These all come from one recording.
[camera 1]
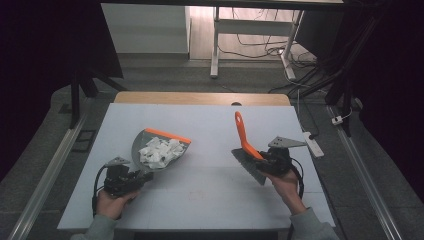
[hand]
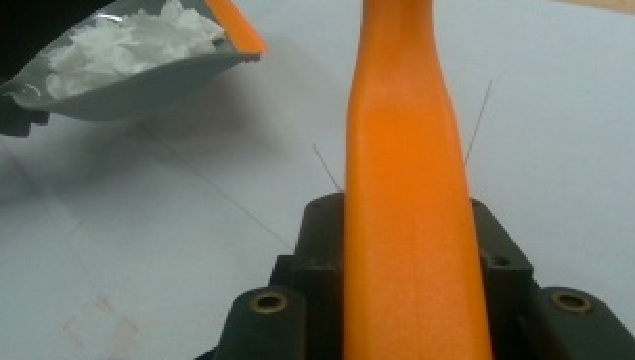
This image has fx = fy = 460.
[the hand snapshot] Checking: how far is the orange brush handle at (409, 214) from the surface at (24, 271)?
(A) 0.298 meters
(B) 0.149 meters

A

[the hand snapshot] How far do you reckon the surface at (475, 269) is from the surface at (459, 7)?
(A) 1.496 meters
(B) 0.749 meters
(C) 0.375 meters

C

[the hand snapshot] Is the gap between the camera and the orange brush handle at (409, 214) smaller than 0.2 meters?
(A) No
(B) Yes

B

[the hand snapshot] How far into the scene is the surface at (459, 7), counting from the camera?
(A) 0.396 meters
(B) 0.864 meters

A

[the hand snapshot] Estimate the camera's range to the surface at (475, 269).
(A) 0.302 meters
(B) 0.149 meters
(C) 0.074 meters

C

